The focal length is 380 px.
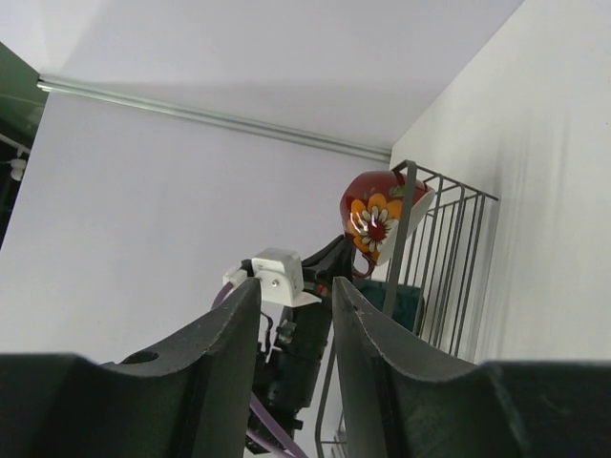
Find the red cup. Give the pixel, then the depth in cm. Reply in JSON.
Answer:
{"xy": [374, 222], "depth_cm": 41.0}

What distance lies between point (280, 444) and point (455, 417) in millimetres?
412

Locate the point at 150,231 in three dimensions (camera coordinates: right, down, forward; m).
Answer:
(-0.406, -0.002, 0.977)

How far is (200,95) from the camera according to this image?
2.954ft

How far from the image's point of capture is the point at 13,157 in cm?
194.9

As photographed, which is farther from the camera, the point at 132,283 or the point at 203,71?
the point at 132,283

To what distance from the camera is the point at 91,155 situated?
0.99 meters

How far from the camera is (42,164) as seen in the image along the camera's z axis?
983 mm

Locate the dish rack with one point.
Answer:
[449, 250]

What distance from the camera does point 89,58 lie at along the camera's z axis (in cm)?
82.0

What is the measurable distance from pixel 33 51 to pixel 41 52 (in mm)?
15

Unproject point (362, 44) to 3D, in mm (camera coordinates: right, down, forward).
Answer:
(91, -301, 595)

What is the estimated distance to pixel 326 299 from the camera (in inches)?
15.21

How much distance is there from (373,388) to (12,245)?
117.8cm

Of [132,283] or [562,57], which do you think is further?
[132,283]

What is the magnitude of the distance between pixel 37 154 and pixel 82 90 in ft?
0.68

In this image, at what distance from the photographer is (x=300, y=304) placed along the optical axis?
0.36 meters

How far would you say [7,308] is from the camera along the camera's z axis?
940 mm

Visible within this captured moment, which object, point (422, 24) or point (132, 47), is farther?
point (132, 47)
